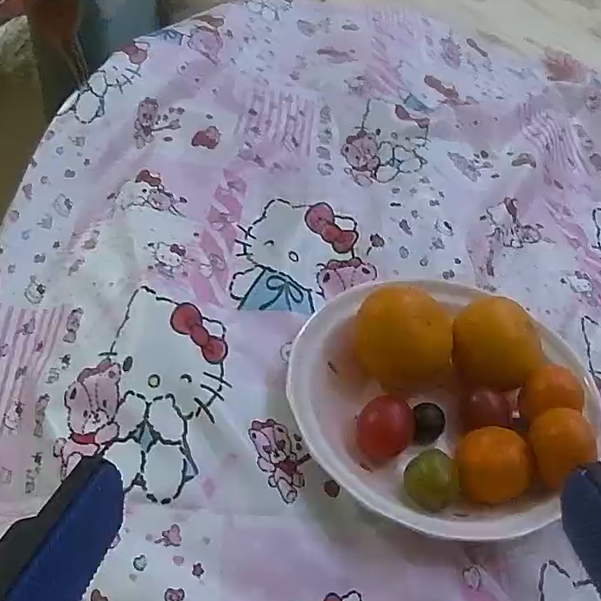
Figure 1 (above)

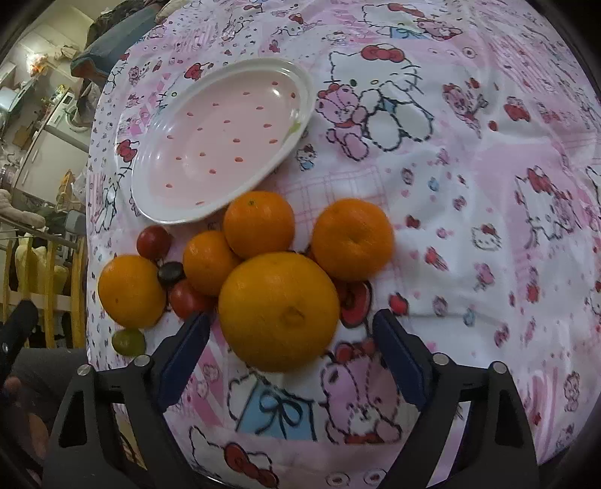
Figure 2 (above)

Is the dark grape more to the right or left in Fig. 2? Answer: left
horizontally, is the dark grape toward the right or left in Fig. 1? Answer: right
